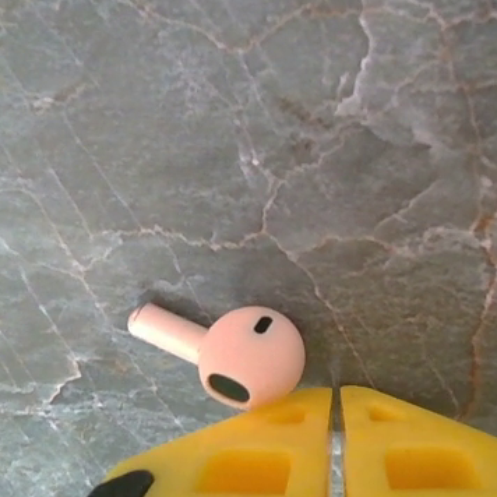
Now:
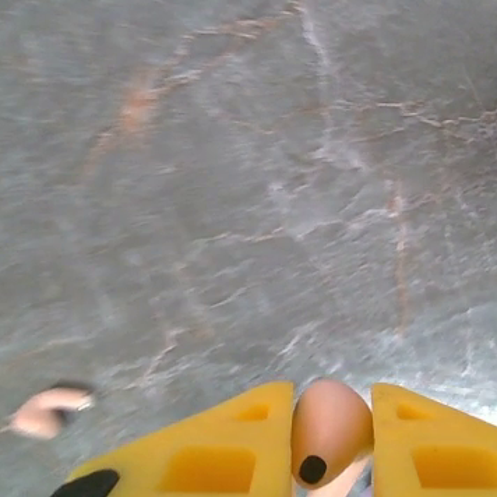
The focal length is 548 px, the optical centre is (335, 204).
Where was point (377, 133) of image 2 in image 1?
[476, 77]
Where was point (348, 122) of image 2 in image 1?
[412, 45]
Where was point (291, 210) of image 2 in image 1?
[276, 205]
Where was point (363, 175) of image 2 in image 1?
[431, 160]
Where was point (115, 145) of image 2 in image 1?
out of view
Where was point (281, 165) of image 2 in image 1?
[259, 119]
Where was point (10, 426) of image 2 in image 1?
out of view
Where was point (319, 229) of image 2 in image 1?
[328, 246]
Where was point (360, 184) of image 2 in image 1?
[423, 178]
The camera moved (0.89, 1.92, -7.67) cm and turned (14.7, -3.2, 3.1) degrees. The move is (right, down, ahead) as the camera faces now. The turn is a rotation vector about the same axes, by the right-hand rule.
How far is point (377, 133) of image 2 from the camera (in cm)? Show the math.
Same point in image 1: (476, 77)
Lens distortion: small
Corrected for the turn = (476, 77) rotated by (-14.7, 3.2, -3.1) degrees = (502, 211)
Parallax in x = 502 - 377 = 125 px
Pixels from centre = 502 - 335 = 167 px
Depth = (focal length · move right - pixels from centre · move ahead) / parallax = (548 · 0.89 - 167 · (-7.67)) / 125 = (487.72 - (-1280.89)) / 125 = 1768.61 / 125 = 14.1 cm
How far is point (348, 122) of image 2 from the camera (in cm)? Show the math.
Same point in image 1: (412, 45)
Lens distortion: small
Corrected for the turn = (412, 45) rotated by (-14.7, 3.2, -3.1) degrees = (435, 185)
Parallax in x = 435 - 348 = 87 px
Pixels from centre = 435 - 335 = 100 px
Depth = (focal length · move right - pixels from centre · move ahead) / parallax = (548 · 0.89 - 100 · (-7.67)) / 87 = (487.72 - (-767)) / 87 = 1254.72 / 87 = 14.4 cm
